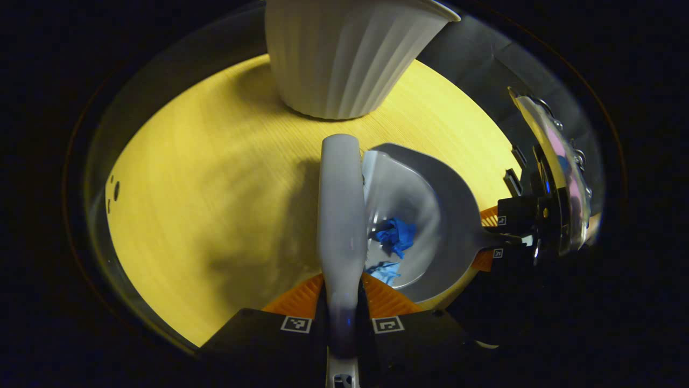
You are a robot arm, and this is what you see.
Input: Please report the distance between the lens and the surface at [364, 286].
1) 117 millimetres
2) 215 millimetres
3) 64 millimetres
Output: 1
Input: Give the 3D distance separating the surface at [428, 259] and the surface at [447, 127].
1) 460 millimetres
2) 269 millimetres
3) 157 millimetres
4) 92 millimetres
Output: 2
Input: Give me the range from the camera to the surface at [388, 317].
1) 106 millimetres
2) 70 millimetres
3) 46 millimetres
4) 162 millimetres
Output: 2
Input: the surface at [316, 286] further from lens than the surface at [313, 160]
1) Yes
2) No
Output: 2
Input: Depth of the surface at [428, 259] from the viewer?
1) 141 millimetres
2) 319 millimetres
3) 480 millimetres
4) 212 millimetres
Output: 4
Input: How far is the surface at [447, 127] from me, looking through this camera?
1) 262 millimetres
2) 379 millimetres
3) 548 millimetres
Output: 1
Input: what's the real distance the surface at [388, 317] to the surface at [364, 286]
1) 28 millimetres
2) 82 millimetres
3) 138 millimetres
4) 48 millimetres
Output: 4
